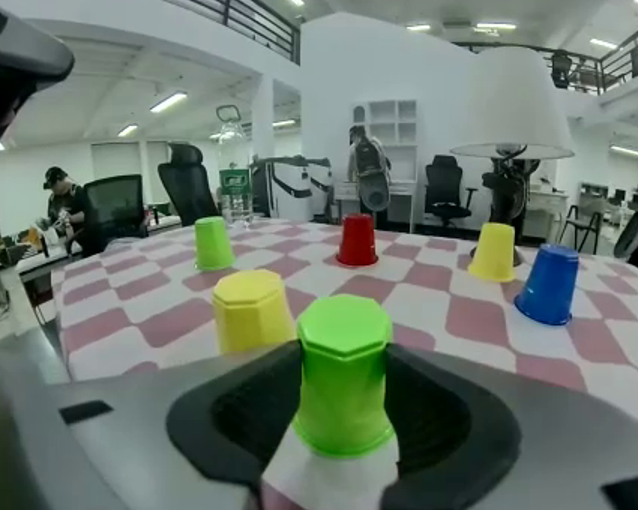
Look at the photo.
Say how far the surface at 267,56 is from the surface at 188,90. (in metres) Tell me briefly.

It's about 1.84 meters.

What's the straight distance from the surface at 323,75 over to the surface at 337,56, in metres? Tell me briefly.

Somewhere around 0.39 meters.

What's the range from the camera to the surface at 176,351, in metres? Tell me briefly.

Its depth is about 0.19 meters.

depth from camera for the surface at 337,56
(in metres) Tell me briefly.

Depth: 2.85 meters.

